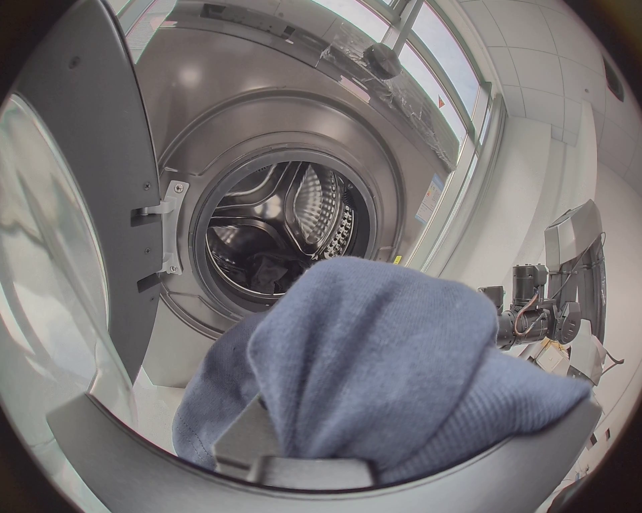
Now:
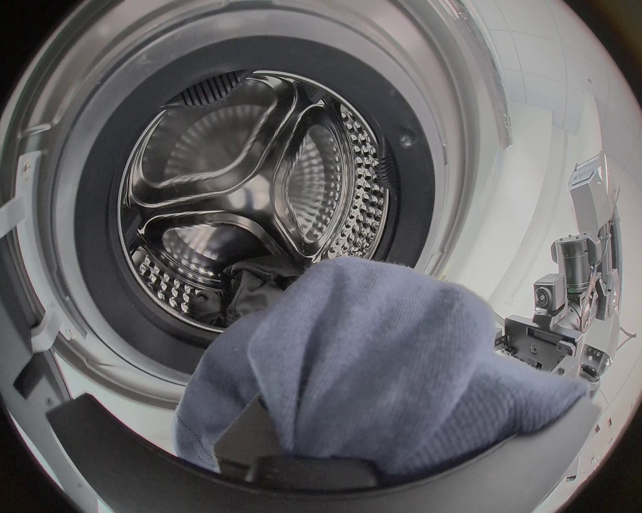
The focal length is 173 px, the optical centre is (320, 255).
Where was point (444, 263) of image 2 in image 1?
[393, 256]
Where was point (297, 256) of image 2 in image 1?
[299, 252]
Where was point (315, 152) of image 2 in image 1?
[318, 181]
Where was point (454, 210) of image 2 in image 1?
[392, 220]
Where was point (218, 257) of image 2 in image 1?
[242, 249]
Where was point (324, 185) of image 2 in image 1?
[321, 205]
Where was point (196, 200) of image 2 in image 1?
[226, 209]
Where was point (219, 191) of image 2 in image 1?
[245, 204]
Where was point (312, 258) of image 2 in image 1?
[311, 255]
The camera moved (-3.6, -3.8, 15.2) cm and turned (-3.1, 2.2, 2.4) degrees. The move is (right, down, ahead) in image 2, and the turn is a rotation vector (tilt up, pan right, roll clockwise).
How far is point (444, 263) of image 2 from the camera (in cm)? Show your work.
Match in image 1: (393, 256)
Lens distortion: too large to triangulate
Depth ~ 22.7 cm
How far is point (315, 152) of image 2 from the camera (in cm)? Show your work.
Match in image 1: (318, 181)
Lens distortion: too large to triangulate
Depth ~ 35.6 cm
